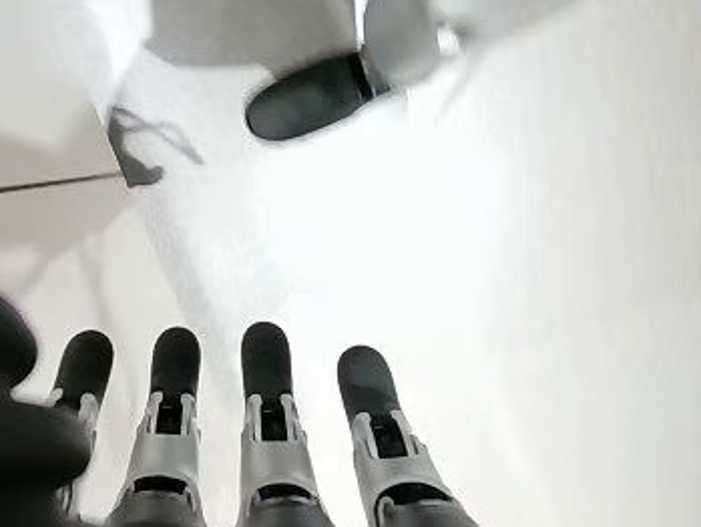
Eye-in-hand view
**does point (593, 513) exceed 36in in distance from the camera
Return a boolean.**
false

**What's the length of the vector from point (549, 135) to point (605, 322), in inches? Roughly is fine. Use a full sentence.**
Measured in 3D, the distance from point (549, 135) to point (605, 322) is 8in.

**At what distance from the camera does point (605, 322) appear, in inches? Roughly is fine. Use a full sentence.**
The camera sees point (605, 322) at a depth of 27in.

**Give me the depth of point (398, 260). Use inches. Roughly is fine. Use a full sentence.**
The depth of point (398, 260) is 25in.

**does point (491, 381) exceed 18in in distance from the camera
Return a boolean.**
true

**How far is point (633, 481) located from point (593, 513), in inches? Roughly is fine. Use a full sentence.**
Measured point to point, point (633, 481) and point (593, 513) are 2in apart.

**Are the camera and point (549, 135) separated by more than 15in? Return a boolean.**
true

